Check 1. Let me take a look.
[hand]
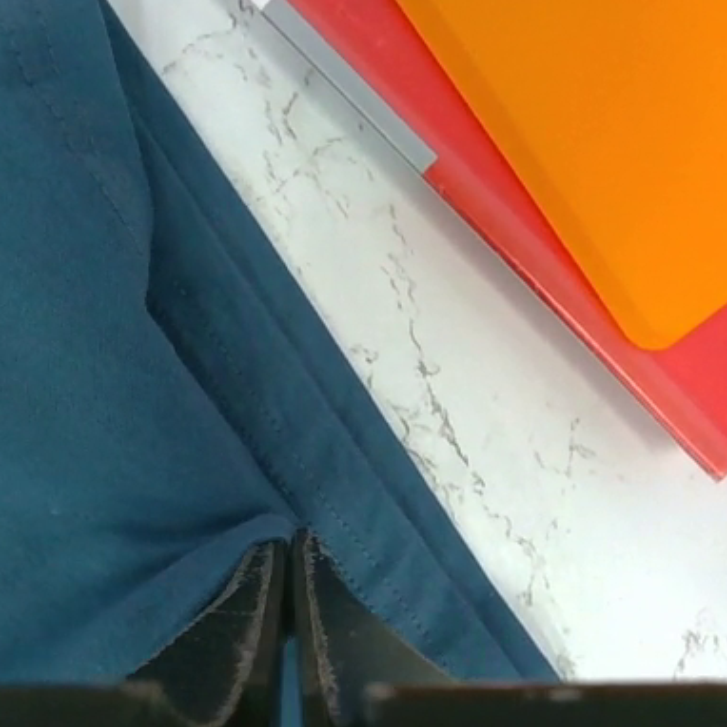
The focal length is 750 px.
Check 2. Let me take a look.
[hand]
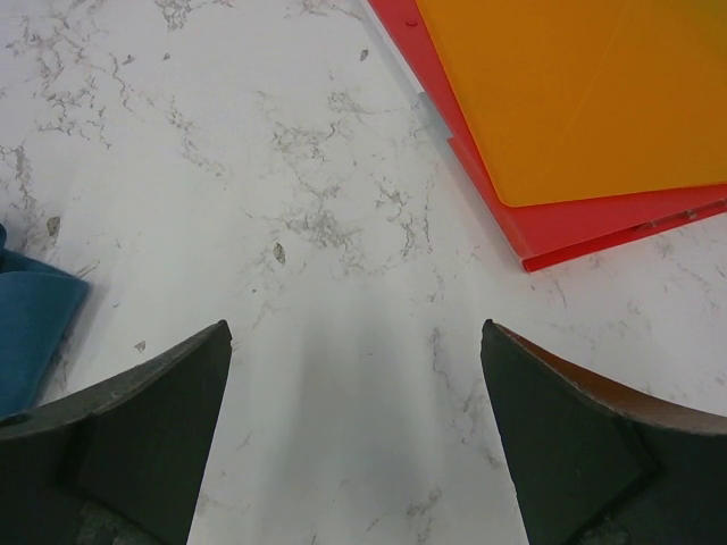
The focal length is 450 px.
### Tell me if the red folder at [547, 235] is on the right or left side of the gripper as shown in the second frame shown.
right

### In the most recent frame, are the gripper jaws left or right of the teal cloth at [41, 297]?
right

